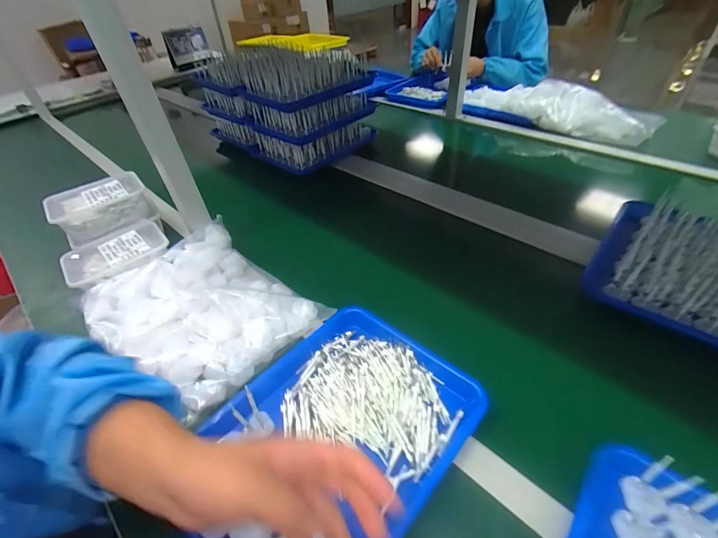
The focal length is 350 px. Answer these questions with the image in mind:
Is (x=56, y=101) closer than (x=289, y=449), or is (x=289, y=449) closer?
(x=289, y=449)

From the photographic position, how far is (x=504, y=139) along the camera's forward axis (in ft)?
3.773

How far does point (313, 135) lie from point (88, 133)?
1115mm

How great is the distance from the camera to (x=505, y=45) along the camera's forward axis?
4.700 ft

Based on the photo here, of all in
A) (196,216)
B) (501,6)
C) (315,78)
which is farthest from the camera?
(501,6)

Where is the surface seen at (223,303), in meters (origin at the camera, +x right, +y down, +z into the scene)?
(-0.194, 0.050, 0.503)

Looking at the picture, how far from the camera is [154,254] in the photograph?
62.7cm

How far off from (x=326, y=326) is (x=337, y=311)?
0.029 meters

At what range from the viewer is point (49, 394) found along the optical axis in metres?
0.285

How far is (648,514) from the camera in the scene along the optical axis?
337 millimetres

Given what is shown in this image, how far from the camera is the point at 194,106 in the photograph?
1317 mm

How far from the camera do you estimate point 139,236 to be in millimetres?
673

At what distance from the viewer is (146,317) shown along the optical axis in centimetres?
53.0

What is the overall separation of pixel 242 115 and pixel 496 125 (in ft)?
2.508

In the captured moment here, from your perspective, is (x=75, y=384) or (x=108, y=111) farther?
(x=108, y=111)

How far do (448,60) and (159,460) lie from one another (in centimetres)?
154.0

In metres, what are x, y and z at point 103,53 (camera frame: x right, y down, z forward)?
(-0.351, -0.297, 0.493)

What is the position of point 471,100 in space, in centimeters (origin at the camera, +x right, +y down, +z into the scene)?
(40.0, -59.3, 125.0)

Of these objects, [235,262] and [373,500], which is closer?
[373,500]

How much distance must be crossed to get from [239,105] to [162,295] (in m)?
0.642

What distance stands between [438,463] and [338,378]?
15.4cm

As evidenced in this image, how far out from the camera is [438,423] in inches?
16.76

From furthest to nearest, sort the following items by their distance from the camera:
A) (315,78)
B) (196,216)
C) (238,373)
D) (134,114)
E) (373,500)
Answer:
(315,78) > (196,216) > (134,114) > (238,373) > (373,500)
